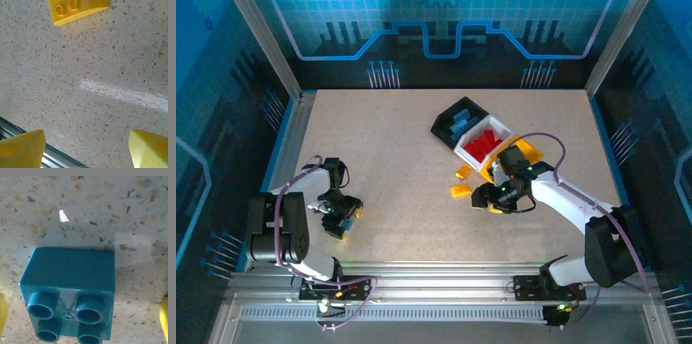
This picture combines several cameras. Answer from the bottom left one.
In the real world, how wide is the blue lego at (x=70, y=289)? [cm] 3.1
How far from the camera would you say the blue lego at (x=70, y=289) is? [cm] 6.4
